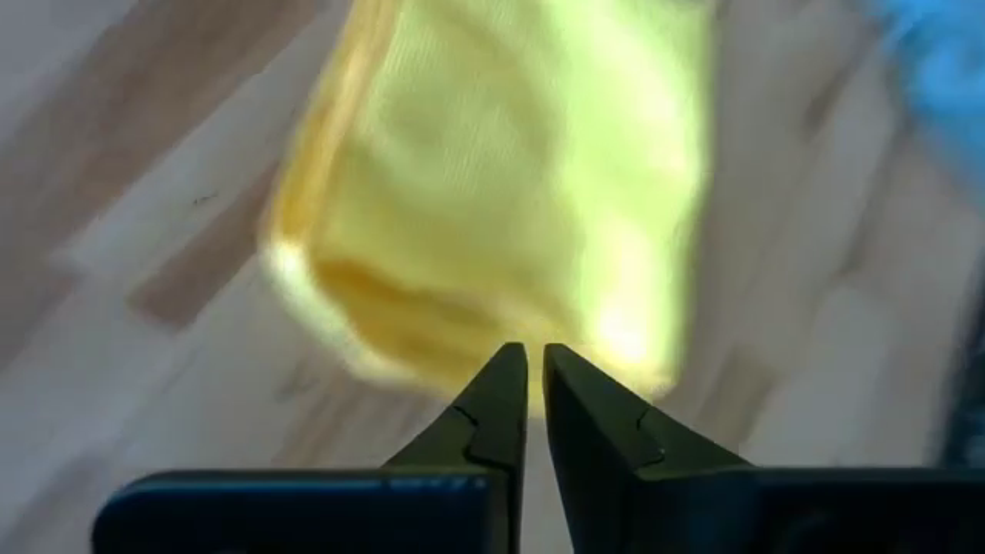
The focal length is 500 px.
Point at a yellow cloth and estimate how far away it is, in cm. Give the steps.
Pixel: (480, 220)
Endpoints: (277, 193), (697, 202)
Size in the image = sqrt((697 - 277)**2 + (202 - 193)**2) = 420 px
Real size ~ 18.8 cm
Depth = focal length * real size / size in the image = 500 * 18.8 / 420 = 22.4 cm
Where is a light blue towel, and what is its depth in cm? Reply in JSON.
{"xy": [934, 28], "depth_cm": 30.2}
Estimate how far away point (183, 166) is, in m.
0.17
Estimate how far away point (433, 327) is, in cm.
19.1
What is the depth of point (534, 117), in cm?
22.2
